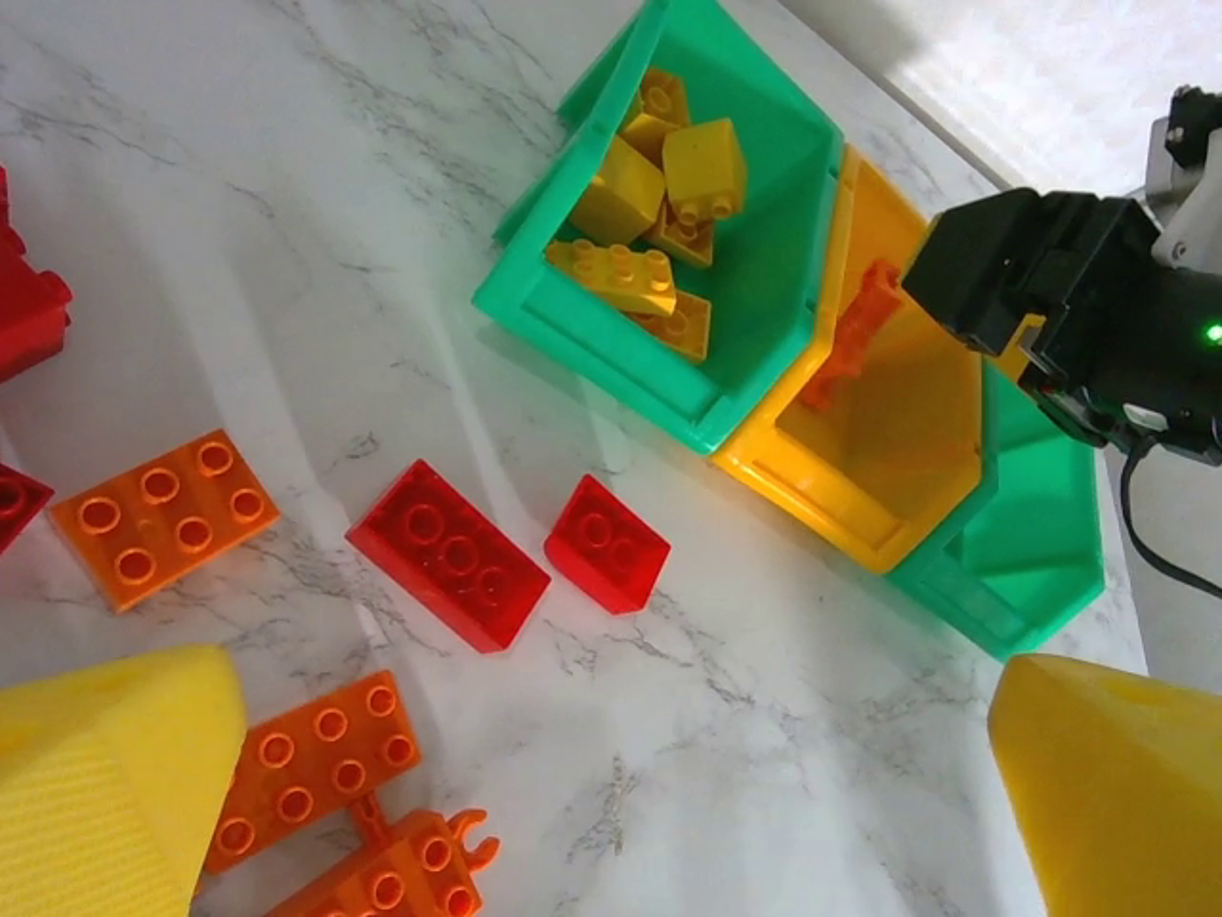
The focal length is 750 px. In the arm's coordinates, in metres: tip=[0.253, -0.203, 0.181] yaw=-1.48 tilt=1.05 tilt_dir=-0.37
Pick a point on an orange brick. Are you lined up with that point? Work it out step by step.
Orange brick: at (159, 520)
Spot straight below the gripper: (281, 716)
Error right in the picture ~ -0.042 m
Error up in the picture ~ 0.049 m
Picture right, in the arm's axes = (cos(yaw), sin(yaw)) = (cos(-1.48), sin(-1.48)) = (0.091, -0.996)
Picture up, in the arm's axes = (-sin(yaw), cos(yaw)) = (0.996, 0.091)
Move = error right * picture right + error up * picture up = -0.042 * (0.091, -0.996) + 0.049 * (0.996, 0.091) = (0.045, 0.046) m
Target = tip + move = (0.253, -0.203) + (0.045, 0.046) = (0.298, -0.157) m
Length of the move = sqrt(0.045**2 + 0.046**2) = 0.064 m
Lined up (within 0.02 m)? 0.064 >= 0.02, so no
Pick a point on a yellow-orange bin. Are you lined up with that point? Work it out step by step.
Yellow-orange bin: at (871, 469)
Spot straight below the gripper: (281, 716)
Error right in the picture ~ 0.276 m
Error up in the picture ~ 0.134 m
Picture right, in the arm's axes = (cos(yaw), sin(yaw)) = (cos(-1.48), sin(-1.48)) = (0.091, -0.996)
Picture up, in the arm's axes = (-sin(yaw), cos(yaw)) = (0.996, 0.091)
Move = error right * picture right + error up * picture up = 0.276 * (0.091, -0.996) + 0.134 * (0.996, 0.091) = (0.159, -0.263) m
Target = tip + move = (0.253, -0.203) + (0.159, -0.263) = (0.412, -0.466) m
Length of the move = sqrt(0.159**2 + (-0.263)**2) = 0.307 m
Lined up (within 0.02 m)? 0.307 >= 0.02, so no
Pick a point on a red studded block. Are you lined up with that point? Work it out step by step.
Red studded block: at (600, 543)
Spot straight below the gripper: (281, 716)
Error right in the picture ~ 0.103 m
Error up in the picture ~ 0.066 m
Picture right, in the arm's axes = (cos(yaw), sin(yaw)) = (cos(-1.48), sin(-1.48)) = (0.091, -0.996)
Picture up, in the arm's axes = (-sin(yaw), cos(yaw)) = (0.996, 0.091)
Move = error right * picture right + error up * picture up = 0.103 * (0.091, -0.996) + 0.066 * (0.996, 0.091) = (0.075, -0.097) m
Target = tip + move = (0.253, -0.203) + (0.075, -0.097) = (0.328, -0.300) m
Length of the move = sqrt(0.075**2 + (-0.097)**2) = 0.123 m
Lined up (within 0.02 m)? 0.123 >= 0.02, so no
